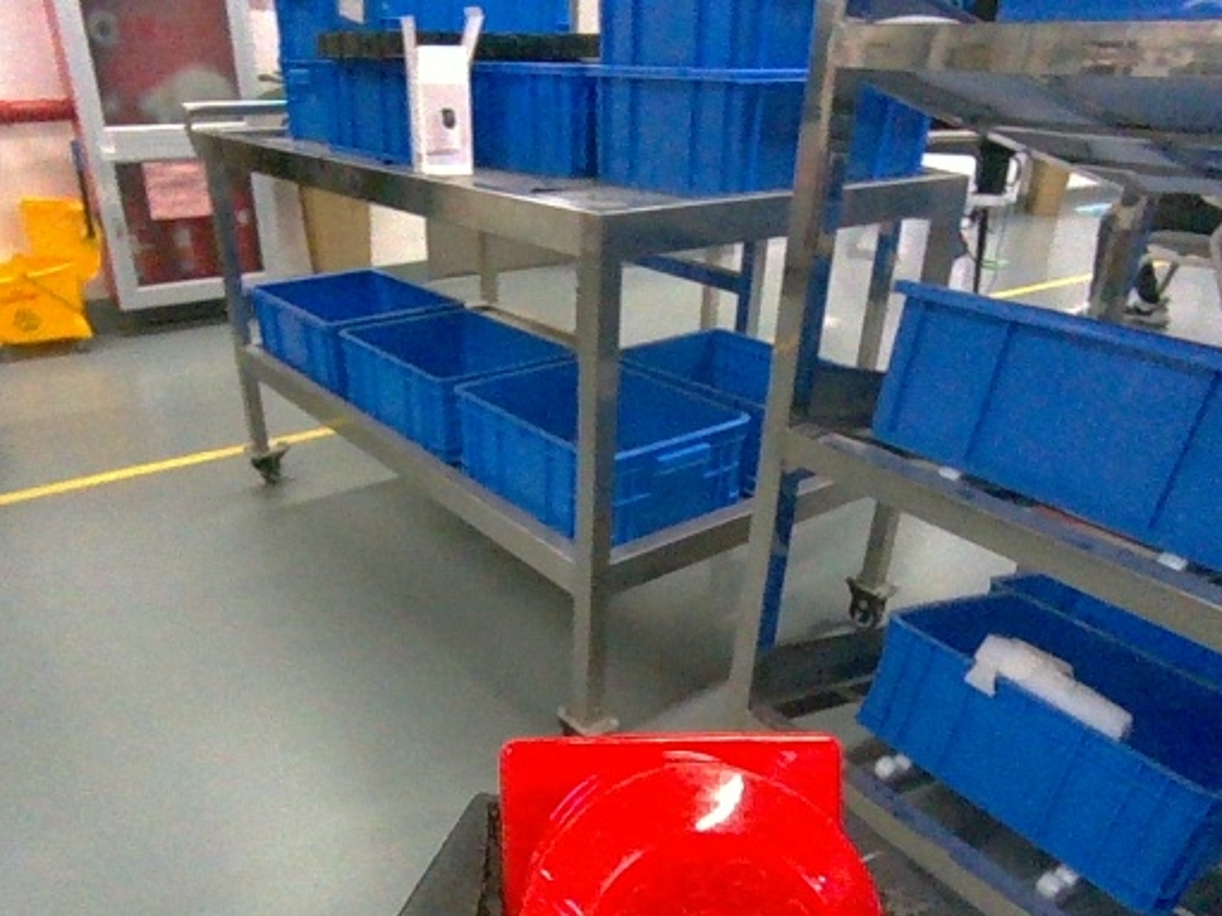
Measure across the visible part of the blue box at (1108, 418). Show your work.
True size ≈ 17.3 cm
Opposite edges: (1086, 517), (1129, 331)
Apparent size = sqrt((1129 - 1086)^2 + (517 - 331)^2) = 191 px
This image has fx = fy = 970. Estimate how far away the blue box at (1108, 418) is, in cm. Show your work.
Depth = focal length * true size / apparent size = 970 * 17.3 / 191 = 87.9 cm
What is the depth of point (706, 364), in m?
2.040
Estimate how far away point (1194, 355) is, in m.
0.819
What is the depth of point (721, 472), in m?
1.570
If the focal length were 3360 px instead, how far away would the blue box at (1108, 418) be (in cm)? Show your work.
Depth = focal length * true size / apparent size = 3360 * 17.3 / 191 = 304.3 cm
